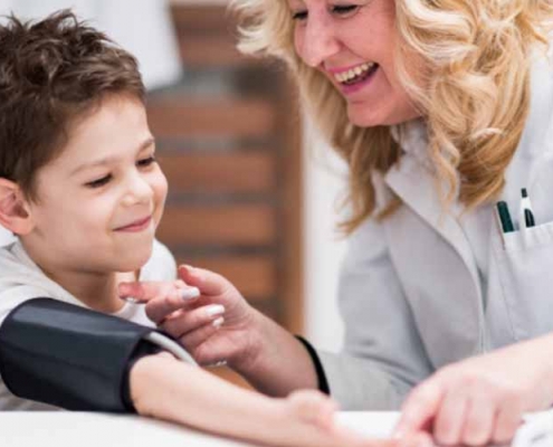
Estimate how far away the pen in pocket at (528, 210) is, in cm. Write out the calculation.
Edge pixels: (521, 188), (530, 227)
True size ≈ 3.5 cm
Size in the image = √((530 − 521)² + (227 − 188)²) = 40 px
Focal length ≈ 1510 px
Depth = focal length × true size / size in the image = 1510 × 3.5 / 40 = 132.1 cm
